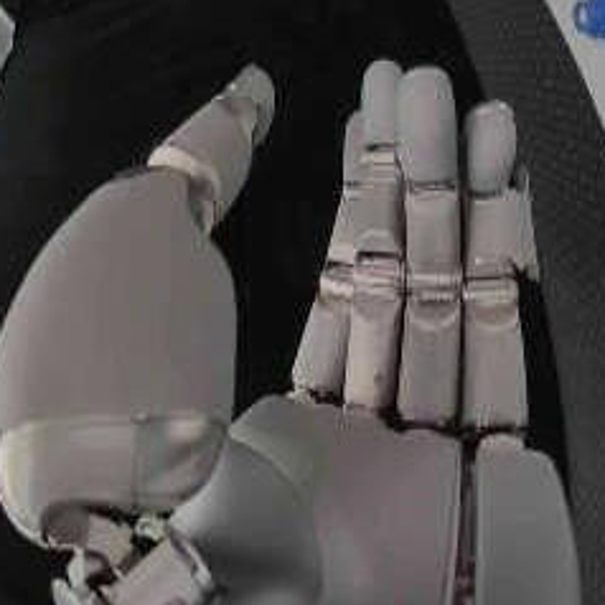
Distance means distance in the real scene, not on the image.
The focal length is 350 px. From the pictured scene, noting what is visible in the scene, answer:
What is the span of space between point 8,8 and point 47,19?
0.850 feet

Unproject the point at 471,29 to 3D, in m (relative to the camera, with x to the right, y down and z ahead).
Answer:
(0.192, -0.228, 0.303)

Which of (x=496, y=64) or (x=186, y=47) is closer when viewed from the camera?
(x=496, y=64)

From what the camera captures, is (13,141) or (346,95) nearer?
(346,95)

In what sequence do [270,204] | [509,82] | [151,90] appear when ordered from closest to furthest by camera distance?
[509,82]
[270,204]
[151,90]

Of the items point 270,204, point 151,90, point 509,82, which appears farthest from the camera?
point 151,90

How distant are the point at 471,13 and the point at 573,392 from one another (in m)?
0.316

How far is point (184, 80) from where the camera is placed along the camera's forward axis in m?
0.827

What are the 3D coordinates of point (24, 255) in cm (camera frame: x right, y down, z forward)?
(-81.3, -6.9, 81.8)

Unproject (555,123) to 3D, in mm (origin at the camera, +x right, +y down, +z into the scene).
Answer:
(201, -100, 216)

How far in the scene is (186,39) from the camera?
859mm

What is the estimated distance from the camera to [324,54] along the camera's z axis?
766mm

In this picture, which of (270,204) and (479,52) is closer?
(479,52)

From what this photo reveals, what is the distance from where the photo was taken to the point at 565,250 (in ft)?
0.778

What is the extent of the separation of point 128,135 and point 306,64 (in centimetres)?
51.0

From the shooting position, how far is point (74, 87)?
914mm

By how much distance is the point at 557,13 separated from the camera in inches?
6.77

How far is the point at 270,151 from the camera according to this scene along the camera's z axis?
0.731 metres

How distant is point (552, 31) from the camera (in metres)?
0.186

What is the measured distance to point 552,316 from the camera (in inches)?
10.86

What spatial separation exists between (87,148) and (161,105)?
259 millimetres

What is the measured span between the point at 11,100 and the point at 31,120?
0.819 ft
